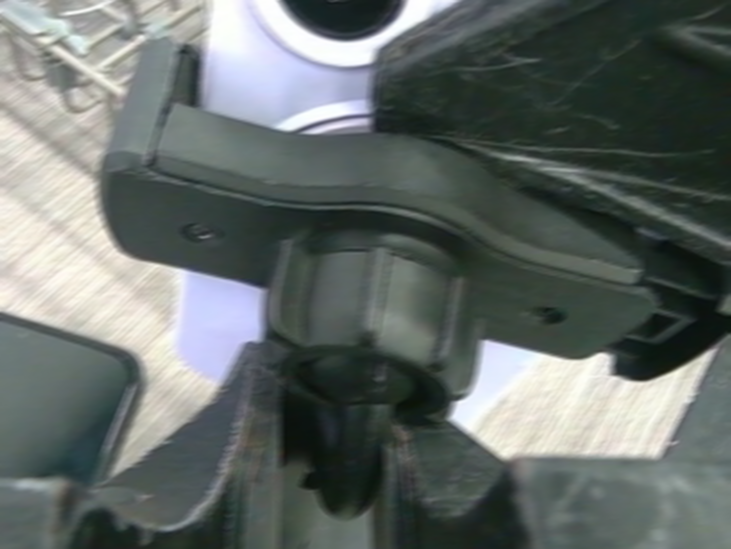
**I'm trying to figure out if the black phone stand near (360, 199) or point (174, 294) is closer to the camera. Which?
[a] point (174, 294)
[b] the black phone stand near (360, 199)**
b

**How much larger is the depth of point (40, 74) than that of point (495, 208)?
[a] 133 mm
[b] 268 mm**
b

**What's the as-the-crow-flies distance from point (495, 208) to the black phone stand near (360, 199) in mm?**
18 mm

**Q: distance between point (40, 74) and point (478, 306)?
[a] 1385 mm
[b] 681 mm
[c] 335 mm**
c

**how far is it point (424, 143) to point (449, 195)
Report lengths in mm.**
8 mm

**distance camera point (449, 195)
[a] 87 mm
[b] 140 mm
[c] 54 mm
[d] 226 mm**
a

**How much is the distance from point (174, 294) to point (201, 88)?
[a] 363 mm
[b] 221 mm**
b

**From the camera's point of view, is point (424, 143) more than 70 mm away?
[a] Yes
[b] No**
a

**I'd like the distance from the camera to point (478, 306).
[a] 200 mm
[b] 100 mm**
b

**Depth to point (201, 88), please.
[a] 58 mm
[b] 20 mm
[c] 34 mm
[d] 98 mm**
d

